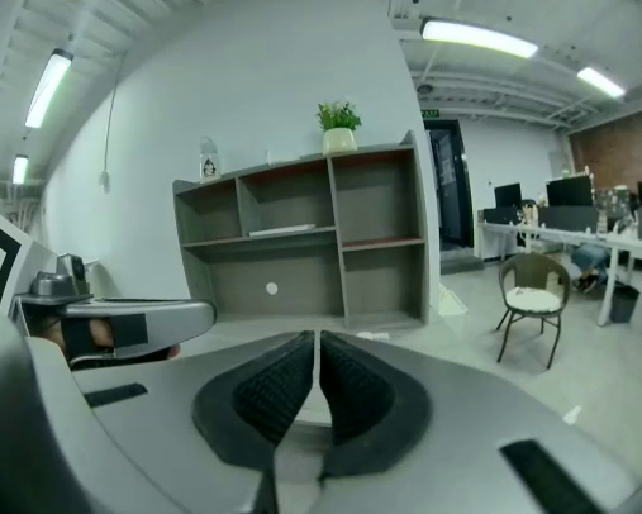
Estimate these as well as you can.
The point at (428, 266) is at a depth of 52 cm.
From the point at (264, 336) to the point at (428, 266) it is 57 cm.
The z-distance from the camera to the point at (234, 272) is 75 cm.
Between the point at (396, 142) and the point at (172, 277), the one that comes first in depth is the point at (396, 142).
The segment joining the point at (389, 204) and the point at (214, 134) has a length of 77 cm.
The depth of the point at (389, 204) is 61 cm.
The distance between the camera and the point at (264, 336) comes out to 61 cm.
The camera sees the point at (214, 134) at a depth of 66 cm.
